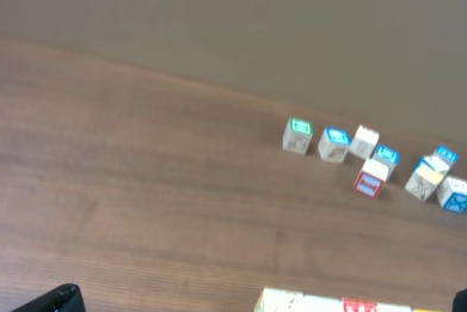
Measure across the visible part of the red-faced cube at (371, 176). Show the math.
Actual span ≈ 4.3 cm
Edge pixels: (363, 194), (379, 162)
Apparent span = √((379 - 363)² + (194 - 162)²) = 36 px
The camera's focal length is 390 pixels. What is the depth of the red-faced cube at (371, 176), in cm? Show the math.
Distance from the camera = focal length · actual span / apparent span = 390 · 4.3 / 36 = 46.6 cm
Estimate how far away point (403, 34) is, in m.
0.552
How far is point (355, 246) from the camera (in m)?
0.387
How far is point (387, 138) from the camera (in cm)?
61.0
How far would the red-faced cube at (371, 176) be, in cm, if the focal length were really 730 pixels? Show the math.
Distance from the camera = focal length · actual span / apparent span = 730 · 4.3 / 36 = 87.2 cm
